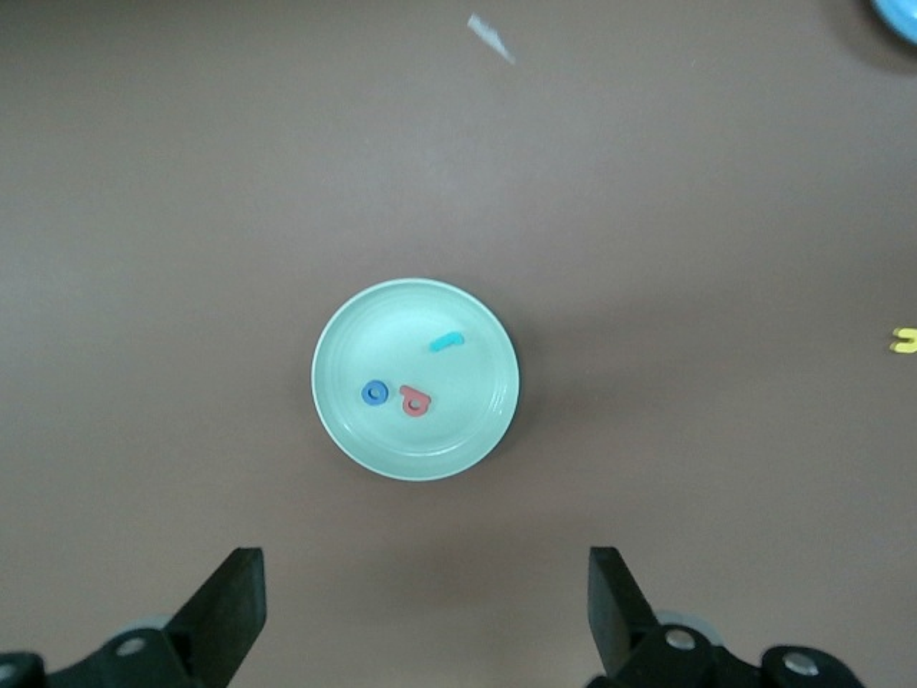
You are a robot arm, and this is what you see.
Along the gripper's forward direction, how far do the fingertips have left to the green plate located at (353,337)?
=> 382 mm
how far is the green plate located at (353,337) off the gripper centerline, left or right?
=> left: 97 mm
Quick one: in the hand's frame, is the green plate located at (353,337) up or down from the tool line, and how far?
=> up: 41 mm
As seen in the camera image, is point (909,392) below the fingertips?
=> no
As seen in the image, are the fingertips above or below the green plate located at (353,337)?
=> below
